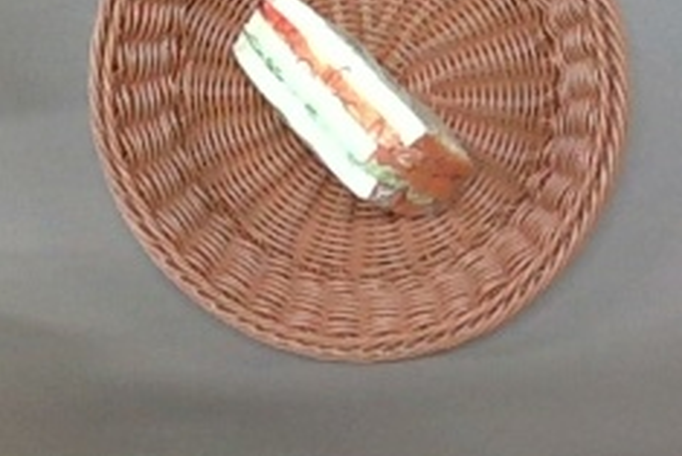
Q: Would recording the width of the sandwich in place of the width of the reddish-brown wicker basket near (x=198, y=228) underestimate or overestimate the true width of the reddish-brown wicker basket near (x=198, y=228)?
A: underestimate
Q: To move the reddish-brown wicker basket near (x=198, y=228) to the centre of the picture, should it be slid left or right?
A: right
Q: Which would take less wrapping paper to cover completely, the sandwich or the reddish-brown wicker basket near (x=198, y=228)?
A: the sandwich
